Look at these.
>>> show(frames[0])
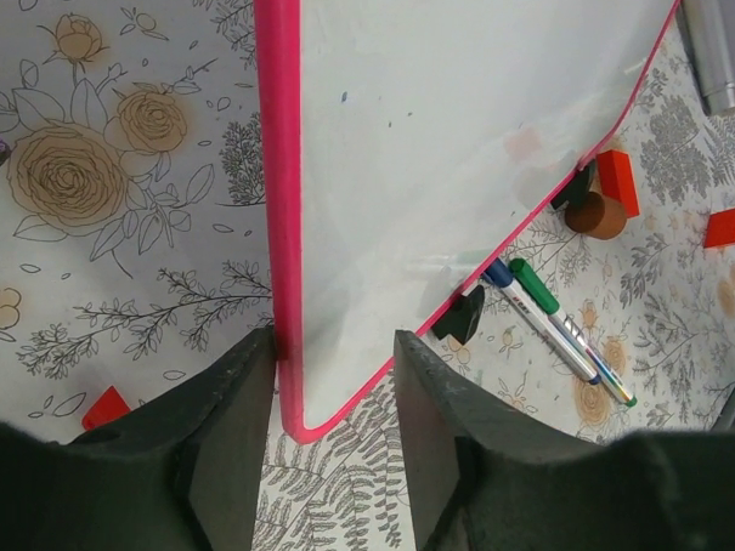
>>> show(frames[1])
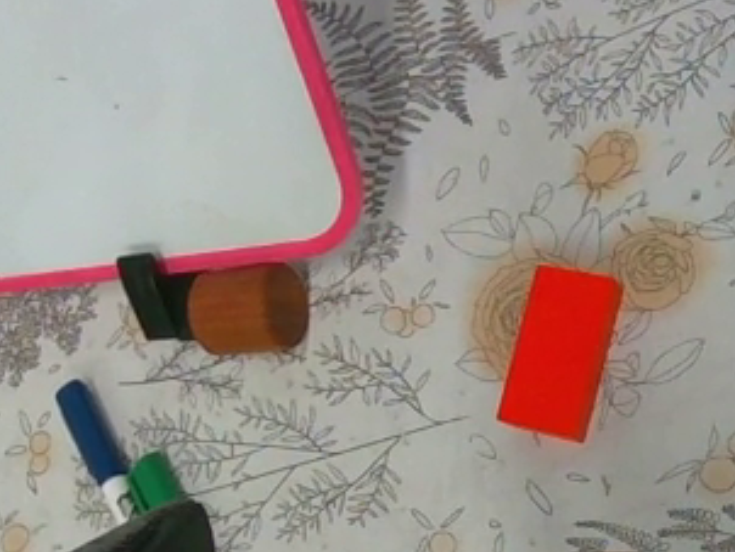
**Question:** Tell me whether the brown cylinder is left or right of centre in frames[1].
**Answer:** Left

